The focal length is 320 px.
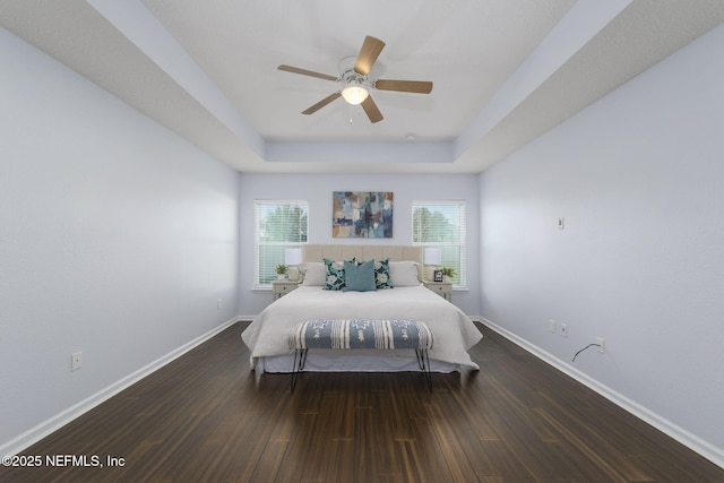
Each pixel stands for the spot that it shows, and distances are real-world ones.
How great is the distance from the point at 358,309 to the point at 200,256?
2245 mm

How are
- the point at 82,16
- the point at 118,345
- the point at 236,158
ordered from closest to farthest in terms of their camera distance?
the point at 82,16 → the point at 118,345 → the point at 236,158

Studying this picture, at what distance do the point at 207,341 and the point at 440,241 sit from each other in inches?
146

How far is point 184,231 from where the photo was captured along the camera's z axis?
12.0ft

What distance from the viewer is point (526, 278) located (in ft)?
12.5

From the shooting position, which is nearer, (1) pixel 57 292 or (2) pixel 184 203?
(1) pixel 57 292

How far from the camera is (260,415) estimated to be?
2.25m

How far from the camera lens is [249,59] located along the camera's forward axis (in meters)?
2.62

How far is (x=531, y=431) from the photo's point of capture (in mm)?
2053

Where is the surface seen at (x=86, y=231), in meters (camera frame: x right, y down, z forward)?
(-2.03, -0.07, 2.37)

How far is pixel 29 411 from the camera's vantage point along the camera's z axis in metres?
1.93

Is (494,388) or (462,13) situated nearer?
(462,13)

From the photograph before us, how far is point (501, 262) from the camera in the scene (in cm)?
449

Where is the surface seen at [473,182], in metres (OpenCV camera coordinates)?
(1.83, -0.97, 5.29)

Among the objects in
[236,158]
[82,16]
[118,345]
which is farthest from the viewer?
[236,158]

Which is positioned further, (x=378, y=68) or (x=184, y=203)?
(x=184, y=203)

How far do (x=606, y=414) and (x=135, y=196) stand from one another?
411 cm

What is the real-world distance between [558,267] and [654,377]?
1.23 metres

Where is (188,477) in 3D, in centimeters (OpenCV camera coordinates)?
(-88, 120, 163)

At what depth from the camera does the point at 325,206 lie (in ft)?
17.3

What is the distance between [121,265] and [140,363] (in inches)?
36.2

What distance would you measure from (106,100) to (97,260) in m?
1.27

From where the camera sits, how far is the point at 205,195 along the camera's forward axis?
13.6ft
